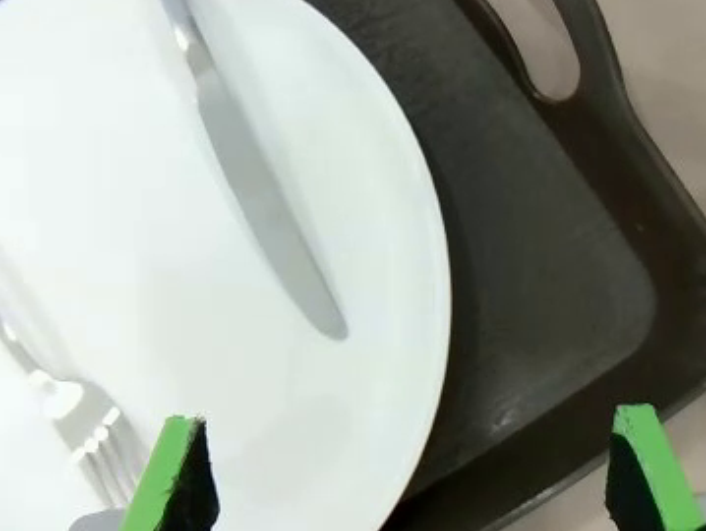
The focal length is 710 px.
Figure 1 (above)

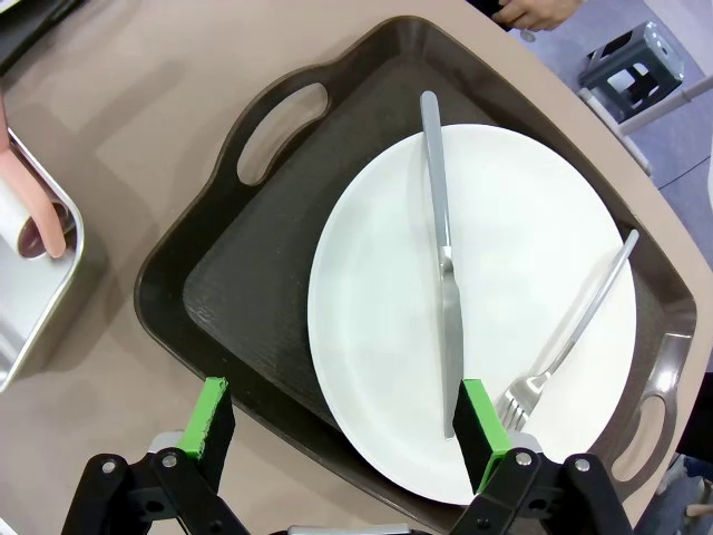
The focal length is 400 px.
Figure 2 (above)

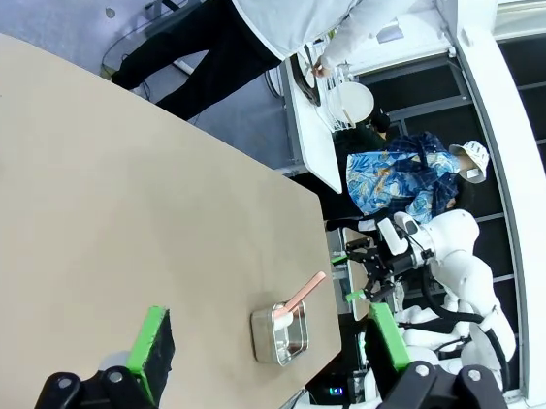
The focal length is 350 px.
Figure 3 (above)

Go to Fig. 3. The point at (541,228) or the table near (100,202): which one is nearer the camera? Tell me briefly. Closer: the table near (100,202)
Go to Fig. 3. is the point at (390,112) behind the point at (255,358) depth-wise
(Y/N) Y
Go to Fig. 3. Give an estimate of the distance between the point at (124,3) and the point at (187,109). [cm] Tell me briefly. Estimated: 96.0 centimetres.
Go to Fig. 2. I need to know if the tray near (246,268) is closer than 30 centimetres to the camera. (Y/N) Y
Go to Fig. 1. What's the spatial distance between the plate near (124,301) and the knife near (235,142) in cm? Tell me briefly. It comes to 6.9 centimetres.
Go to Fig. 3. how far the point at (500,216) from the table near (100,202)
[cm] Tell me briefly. They're about 470.4 centimetres apart.
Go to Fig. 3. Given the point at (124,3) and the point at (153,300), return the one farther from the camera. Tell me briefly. The point at (124,3) sits farther back.
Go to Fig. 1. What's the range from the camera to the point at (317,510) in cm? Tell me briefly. The camera is 22.2 centimetres from the point at (317,510).
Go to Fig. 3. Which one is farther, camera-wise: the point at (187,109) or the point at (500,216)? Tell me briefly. The point at (500,216) is farther.
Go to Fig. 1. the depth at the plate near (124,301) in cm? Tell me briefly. Around 24.8 centimetres.
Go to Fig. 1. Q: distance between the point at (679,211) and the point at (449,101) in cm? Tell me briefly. My estimate is 8.7 centimetres.
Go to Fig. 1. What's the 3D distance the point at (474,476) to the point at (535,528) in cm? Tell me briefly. Just about 3.1 centimetres.
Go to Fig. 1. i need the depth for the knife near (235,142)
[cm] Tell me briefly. 23.9 centimetres.
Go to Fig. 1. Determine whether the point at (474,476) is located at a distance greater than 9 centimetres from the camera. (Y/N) Y
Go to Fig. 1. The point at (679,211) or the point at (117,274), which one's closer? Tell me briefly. The point at (679,211) is closer to the camera.
